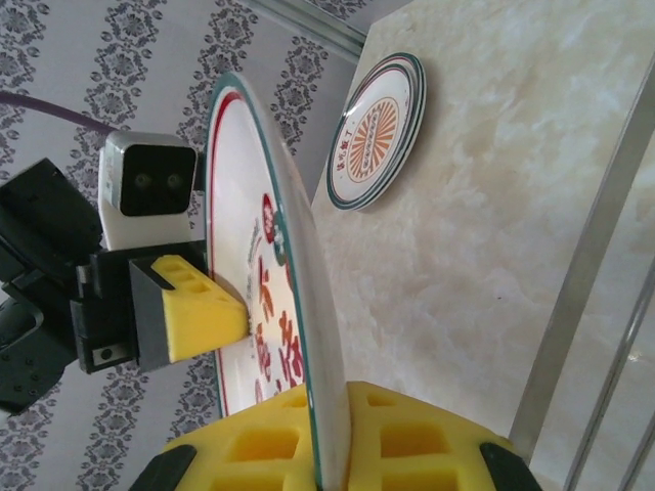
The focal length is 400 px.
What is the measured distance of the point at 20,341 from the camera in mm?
261

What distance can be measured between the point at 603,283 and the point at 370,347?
24.3 cm

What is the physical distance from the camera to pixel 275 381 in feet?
0.49

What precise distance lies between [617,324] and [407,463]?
225 millimetres

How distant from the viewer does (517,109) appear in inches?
13.05

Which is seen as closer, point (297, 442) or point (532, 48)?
point (297, 442)

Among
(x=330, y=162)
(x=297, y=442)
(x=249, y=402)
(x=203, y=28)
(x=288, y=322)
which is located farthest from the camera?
(x=203, y=28)

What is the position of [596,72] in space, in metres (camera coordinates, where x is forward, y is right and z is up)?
(0.276, 0.186, 0.123)

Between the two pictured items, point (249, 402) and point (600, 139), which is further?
point (600, 139)

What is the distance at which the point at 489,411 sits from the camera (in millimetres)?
283

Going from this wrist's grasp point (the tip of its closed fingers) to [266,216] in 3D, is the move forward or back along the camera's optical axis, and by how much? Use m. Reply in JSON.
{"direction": "forward", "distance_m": 0.042}

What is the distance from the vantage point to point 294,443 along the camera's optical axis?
2.75 inches

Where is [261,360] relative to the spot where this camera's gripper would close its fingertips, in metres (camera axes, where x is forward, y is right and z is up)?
(0.075, -0.028, -0.011)

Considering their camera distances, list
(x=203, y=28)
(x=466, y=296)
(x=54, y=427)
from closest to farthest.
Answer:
(x=466, y=296), (x=203, y=28), (x=54, y=427)

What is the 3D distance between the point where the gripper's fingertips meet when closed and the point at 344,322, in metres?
0.40

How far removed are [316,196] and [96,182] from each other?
1.142ft

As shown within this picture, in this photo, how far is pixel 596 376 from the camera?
228 millimetres

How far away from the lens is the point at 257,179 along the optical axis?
138mm

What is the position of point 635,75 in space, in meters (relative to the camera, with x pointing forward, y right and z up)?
(0.252, 0.194, 0.110)

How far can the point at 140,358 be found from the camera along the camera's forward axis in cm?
20.9

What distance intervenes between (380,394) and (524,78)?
0.34m

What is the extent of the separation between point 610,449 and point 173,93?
67.9cm

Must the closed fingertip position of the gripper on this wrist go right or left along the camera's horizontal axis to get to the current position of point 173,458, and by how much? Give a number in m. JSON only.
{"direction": "left", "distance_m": 0.024}

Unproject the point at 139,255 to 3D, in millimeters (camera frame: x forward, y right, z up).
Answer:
(219, -103, -3)

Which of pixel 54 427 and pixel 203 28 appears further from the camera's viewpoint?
pixel 54 427

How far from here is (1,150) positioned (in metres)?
0.57

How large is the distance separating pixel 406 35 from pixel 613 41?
1.038ft
